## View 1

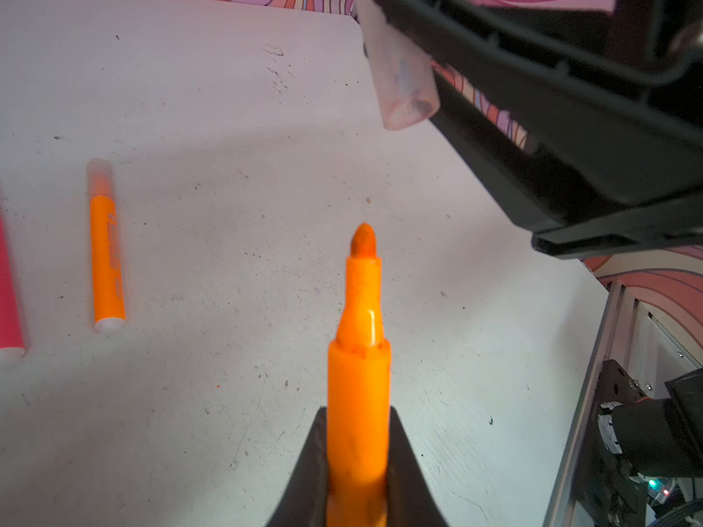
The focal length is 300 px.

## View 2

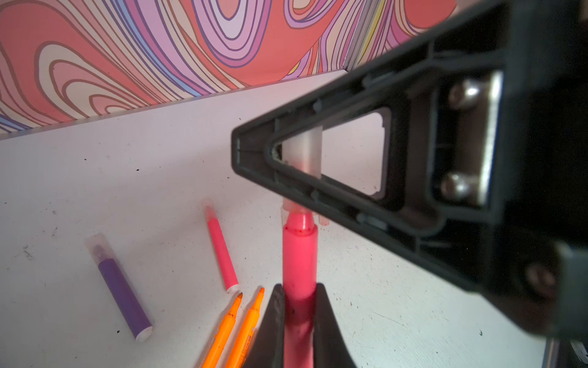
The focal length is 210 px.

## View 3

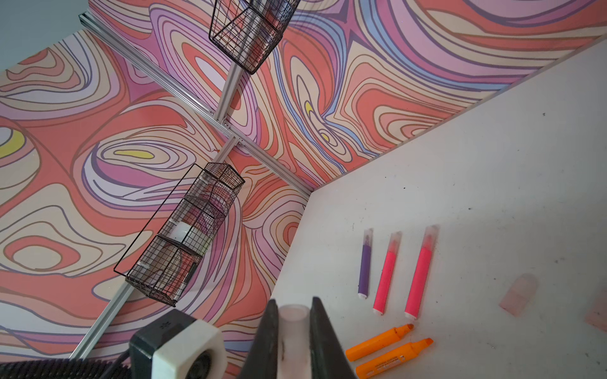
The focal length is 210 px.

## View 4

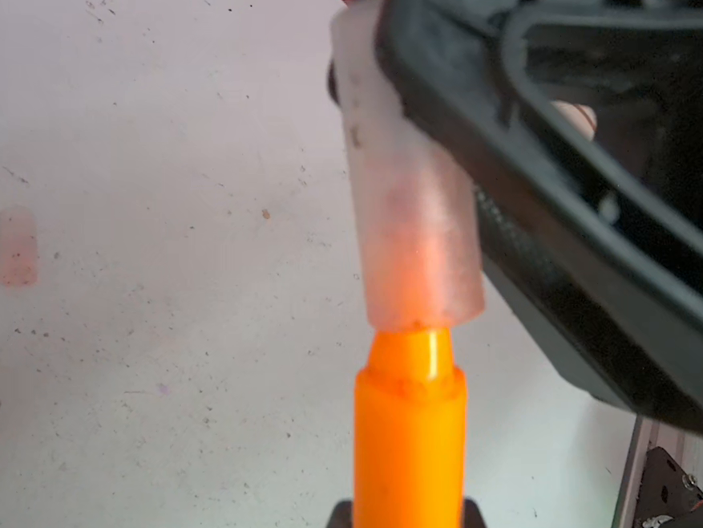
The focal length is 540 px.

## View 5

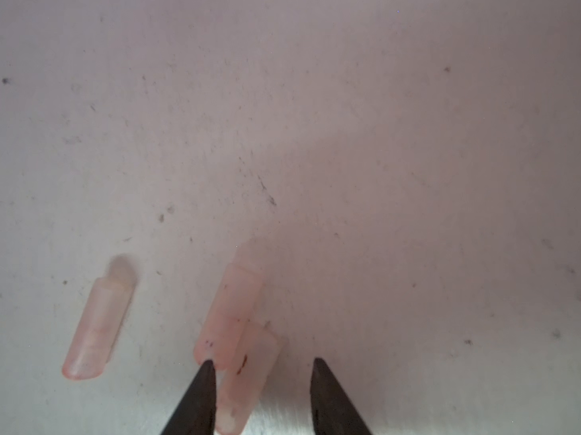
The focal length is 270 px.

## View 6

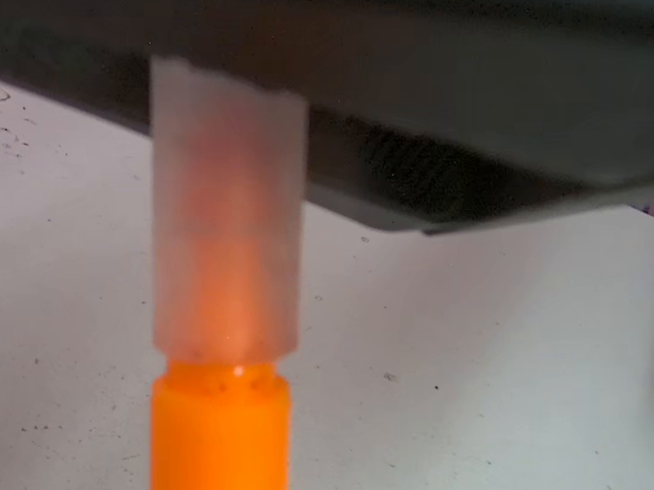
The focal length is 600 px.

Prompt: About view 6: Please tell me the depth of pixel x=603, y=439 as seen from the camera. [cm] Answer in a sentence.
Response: The camera is 38.1 cm from pixel x=603, y=439.

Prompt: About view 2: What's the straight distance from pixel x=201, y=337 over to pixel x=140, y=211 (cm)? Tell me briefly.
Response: ~18.1 cm

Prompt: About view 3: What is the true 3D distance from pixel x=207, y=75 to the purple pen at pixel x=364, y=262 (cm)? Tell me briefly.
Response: Best guess: 69.8 cm.

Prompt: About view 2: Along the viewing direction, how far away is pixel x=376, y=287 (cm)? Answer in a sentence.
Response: I'd say 30.3 cm.

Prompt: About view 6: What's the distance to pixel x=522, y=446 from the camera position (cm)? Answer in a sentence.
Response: Pixel x=522, y=446 sits about 35.9 cm away.

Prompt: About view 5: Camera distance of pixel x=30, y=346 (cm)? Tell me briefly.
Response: Around 10.7 cm.

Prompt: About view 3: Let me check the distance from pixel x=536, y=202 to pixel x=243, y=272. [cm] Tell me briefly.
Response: About 70.4 cm apart.

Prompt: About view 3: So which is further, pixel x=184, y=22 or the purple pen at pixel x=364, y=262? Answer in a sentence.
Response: The farther one is pixel x=184, y=22.

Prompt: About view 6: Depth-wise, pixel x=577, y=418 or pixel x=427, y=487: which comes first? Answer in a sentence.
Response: Pixel x=427, y=487 is closer to the camera.

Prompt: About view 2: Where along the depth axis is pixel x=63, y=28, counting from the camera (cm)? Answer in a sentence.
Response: It's about 31.2 cm away.

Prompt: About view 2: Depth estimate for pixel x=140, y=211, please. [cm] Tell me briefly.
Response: Maybe 29.4 cm.

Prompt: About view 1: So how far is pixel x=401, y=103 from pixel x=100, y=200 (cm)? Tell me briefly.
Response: Roughly 24.8 cm.

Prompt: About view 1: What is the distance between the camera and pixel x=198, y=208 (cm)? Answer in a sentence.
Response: The camera is 26.2 cm from pixel x=198, y=208.

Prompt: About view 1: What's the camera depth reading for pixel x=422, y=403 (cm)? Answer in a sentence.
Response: Pixel x=422, y=403 sits about 26.0 cm away.

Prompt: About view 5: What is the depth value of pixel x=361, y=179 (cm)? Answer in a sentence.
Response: I'd say 11.5 cm.

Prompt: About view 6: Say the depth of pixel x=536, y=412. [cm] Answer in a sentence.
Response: Its depth is about 38.2 cm.

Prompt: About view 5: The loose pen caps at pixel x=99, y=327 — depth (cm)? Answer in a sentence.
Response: I'd estimate 10.8 cm.

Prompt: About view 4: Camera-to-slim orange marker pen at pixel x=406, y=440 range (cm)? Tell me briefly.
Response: Depth: 7.1 cm.

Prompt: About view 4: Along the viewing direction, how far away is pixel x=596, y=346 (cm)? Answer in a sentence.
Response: I'd estimate 9.0 cm.

